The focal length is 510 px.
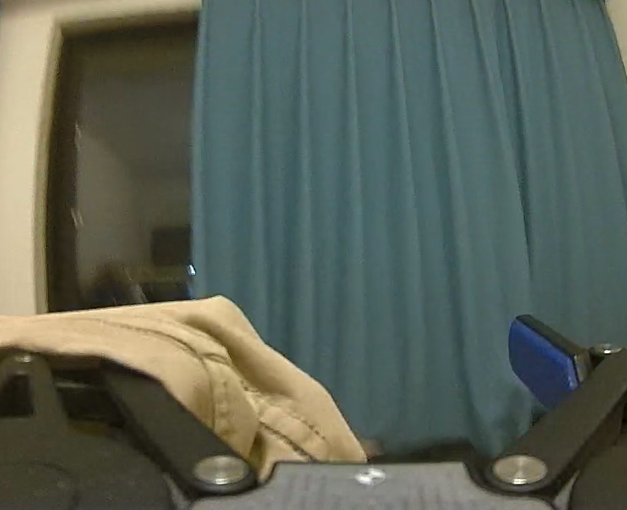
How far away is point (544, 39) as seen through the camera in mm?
1836

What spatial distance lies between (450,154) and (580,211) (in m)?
0.602

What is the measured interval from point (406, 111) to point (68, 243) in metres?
1.428

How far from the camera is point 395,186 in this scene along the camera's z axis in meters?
1.760

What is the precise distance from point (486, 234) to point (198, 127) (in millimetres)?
1085

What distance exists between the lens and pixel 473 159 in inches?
69.89

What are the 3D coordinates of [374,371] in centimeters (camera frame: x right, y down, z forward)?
(20.4, 40.3, 171.8)

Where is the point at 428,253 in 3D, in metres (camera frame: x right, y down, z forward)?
(0.402, -0.004, 1.754)

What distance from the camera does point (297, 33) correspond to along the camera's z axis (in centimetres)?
175.8

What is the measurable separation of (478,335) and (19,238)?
1766 mm

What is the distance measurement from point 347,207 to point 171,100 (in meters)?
0.870

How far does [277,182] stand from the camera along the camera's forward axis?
5.653 feet

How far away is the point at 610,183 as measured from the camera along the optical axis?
72.12 inches

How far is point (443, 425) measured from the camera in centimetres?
170.8

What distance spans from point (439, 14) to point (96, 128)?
4.847 ft

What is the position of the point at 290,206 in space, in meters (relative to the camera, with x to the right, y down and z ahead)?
(-0.080, -0.163, 1.722)

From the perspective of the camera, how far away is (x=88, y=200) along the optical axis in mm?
1933

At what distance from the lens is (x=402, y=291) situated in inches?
68.57
